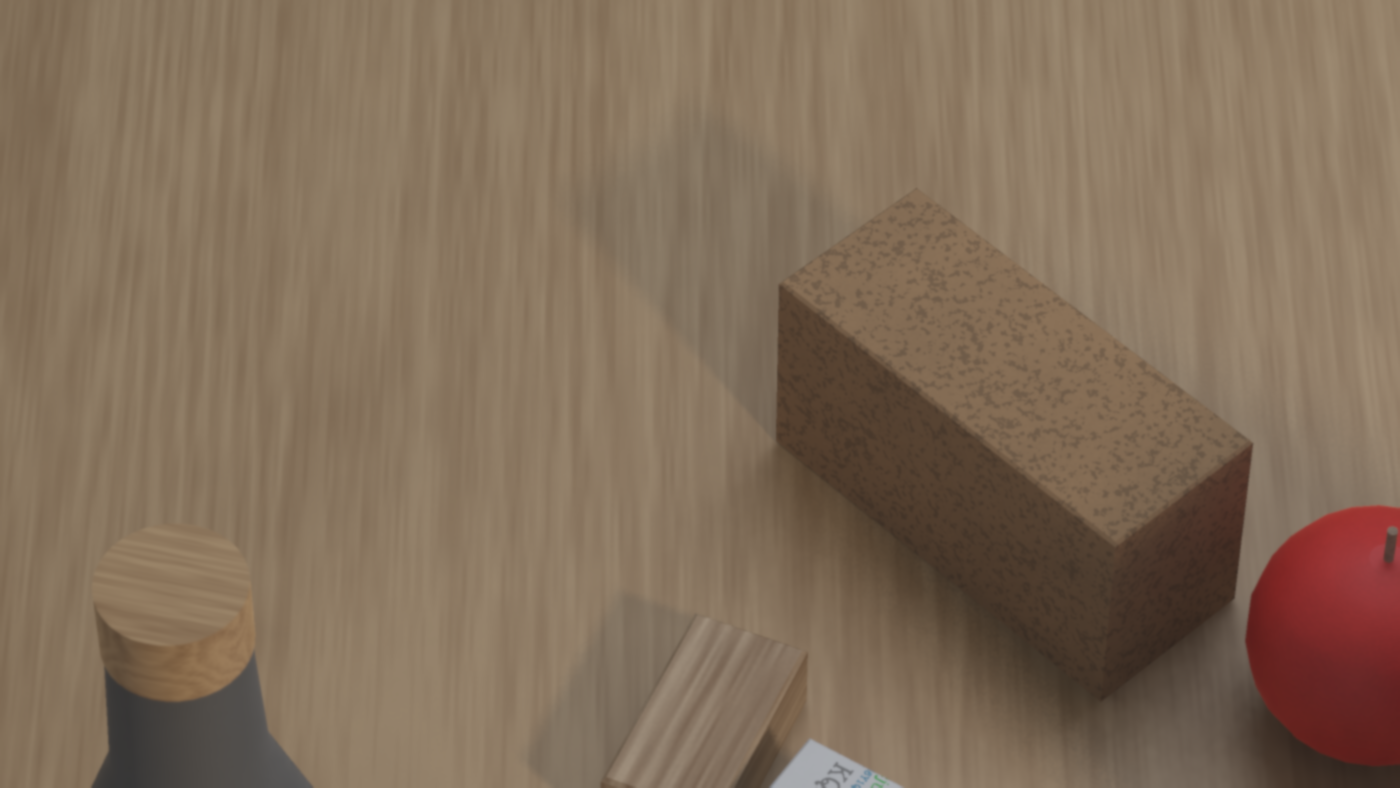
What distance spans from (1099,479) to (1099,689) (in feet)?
0.191

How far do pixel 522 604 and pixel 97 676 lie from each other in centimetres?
10.4

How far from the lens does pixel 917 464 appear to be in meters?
1.312

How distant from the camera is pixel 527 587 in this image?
1.330 meters

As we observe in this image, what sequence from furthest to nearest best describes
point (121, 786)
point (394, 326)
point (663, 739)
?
1. point (394, 326)
2. point (663, 739)
3. point (121, 786)

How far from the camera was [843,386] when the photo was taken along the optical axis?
1.319 m

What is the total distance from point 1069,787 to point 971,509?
7.1 cm

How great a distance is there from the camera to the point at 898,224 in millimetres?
1329

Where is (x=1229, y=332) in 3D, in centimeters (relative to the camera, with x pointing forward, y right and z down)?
(138.6, 13.5, -1.6)

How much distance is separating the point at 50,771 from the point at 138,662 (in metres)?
0.271

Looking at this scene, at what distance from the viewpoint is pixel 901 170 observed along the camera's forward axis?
1.423 meters

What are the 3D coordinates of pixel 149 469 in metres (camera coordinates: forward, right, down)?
(1.355, -0.137, 0.019)

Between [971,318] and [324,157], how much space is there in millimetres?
206

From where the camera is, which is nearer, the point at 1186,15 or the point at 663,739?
the point at 663,739

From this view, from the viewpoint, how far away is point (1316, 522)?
128.2 cm

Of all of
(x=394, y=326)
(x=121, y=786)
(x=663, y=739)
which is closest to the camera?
(x=121, y=786)

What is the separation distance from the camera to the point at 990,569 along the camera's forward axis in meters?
1.313

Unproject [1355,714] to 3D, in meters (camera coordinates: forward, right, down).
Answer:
(1.260, 0.152, 0.074)

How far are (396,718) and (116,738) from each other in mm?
252

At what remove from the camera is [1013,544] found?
129.8cm

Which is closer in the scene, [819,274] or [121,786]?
[121,786]

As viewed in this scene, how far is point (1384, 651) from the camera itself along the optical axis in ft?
4.115
